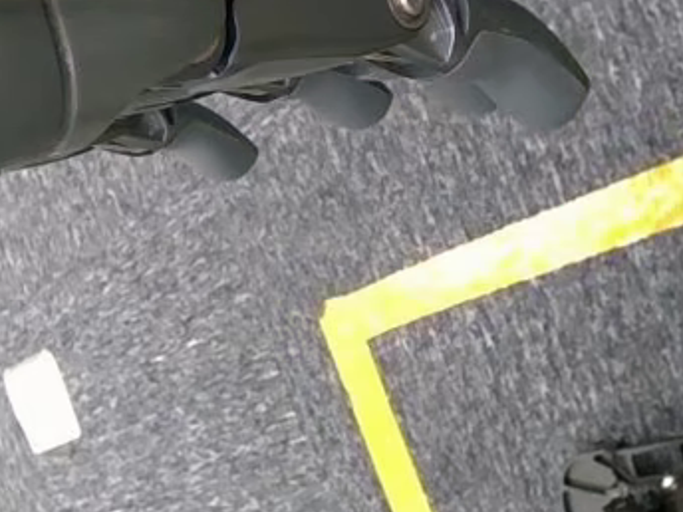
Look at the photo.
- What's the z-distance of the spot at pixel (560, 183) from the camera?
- Roughly 30.0 inches.
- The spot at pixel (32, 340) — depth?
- Roughly 48.7 inches.
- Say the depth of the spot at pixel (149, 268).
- Roughly 42.4 inches.
